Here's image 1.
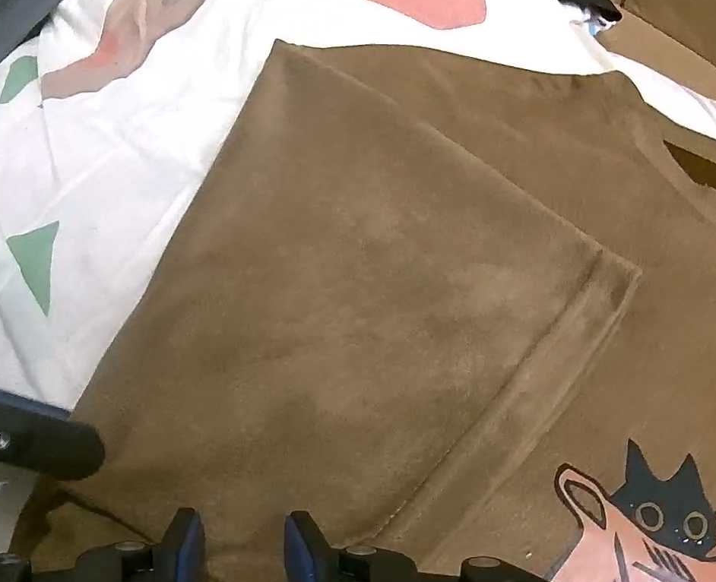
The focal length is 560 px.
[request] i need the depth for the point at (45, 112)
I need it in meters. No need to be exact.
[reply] 0.29
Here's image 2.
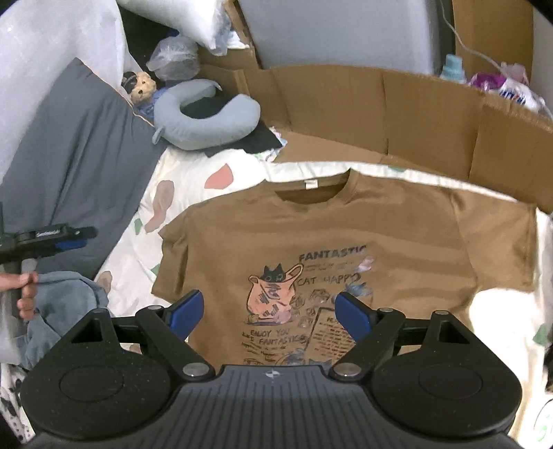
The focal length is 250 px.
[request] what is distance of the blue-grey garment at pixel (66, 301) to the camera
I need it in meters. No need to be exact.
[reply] 0.42
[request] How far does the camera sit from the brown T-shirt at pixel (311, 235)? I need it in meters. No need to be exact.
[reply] 0.47
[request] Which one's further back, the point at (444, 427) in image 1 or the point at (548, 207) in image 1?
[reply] point at (548, 207) in image 1
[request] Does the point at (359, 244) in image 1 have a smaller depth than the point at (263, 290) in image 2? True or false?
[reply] true
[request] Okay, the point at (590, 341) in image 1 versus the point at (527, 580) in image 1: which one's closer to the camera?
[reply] point at (527, 580) in image 1
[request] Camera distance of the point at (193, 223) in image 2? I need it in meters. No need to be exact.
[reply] 0.54
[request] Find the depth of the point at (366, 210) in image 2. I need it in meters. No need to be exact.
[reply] 0.46
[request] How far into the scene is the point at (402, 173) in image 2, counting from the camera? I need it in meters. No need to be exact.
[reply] 0.50
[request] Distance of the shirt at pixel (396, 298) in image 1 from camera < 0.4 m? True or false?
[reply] true
